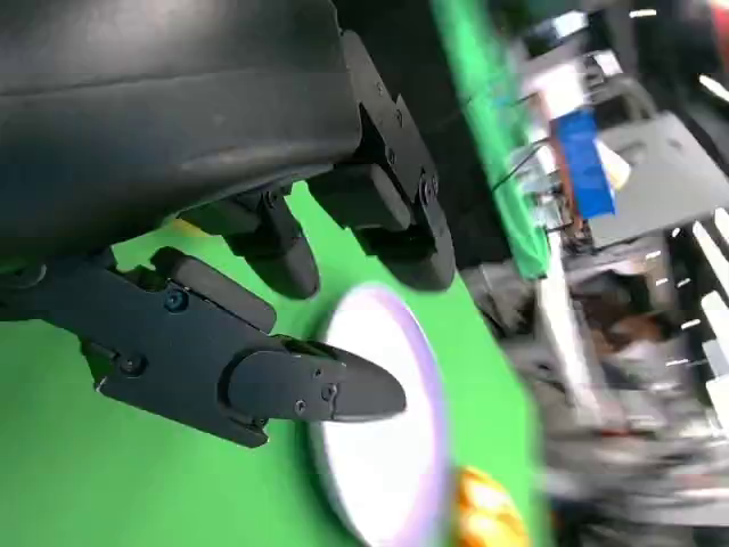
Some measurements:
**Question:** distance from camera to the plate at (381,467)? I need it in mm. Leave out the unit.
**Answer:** 345

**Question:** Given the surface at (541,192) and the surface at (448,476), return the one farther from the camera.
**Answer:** surface at (541,192)

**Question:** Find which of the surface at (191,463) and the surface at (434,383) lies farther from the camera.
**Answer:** surface at (434,383)

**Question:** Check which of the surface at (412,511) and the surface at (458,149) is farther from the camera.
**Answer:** surface at (458,149)

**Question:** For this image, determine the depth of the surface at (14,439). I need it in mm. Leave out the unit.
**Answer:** 155

